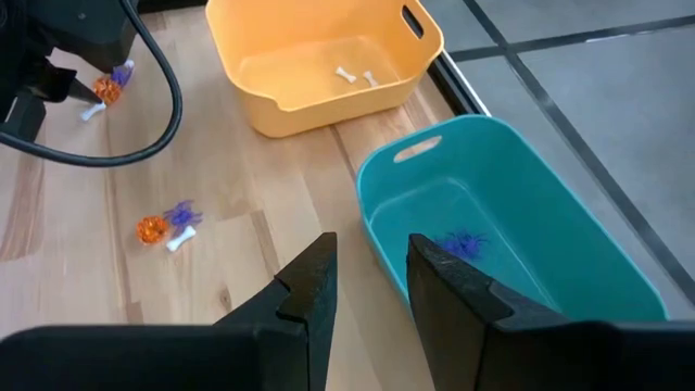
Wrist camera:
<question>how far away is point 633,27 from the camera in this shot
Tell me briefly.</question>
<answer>Roughly 1953 mm.</answer>
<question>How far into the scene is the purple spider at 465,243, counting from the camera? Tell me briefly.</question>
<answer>Looks like 312 mm.</answer>
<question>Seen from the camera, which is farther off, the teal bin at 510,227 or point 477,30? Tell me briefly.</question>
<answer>Point 477,30 is further.</answer>
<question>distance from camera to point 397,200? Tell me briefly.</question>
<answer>Looks like 326 mm.</answer>
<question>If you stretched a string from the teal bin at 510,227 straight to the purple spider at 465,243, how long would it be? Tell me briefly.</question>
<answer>Somewhere around 44 mm.</answer>
